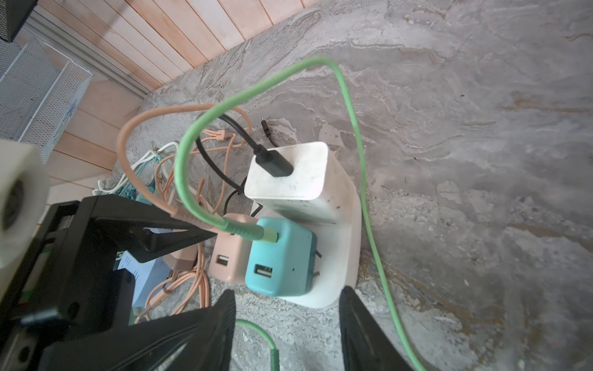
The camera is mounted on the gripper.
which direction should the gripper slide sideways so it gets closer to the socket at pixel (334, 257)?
Right.
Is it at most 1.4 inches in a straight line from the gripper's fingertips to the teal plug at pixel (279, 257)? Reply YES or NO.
YES.
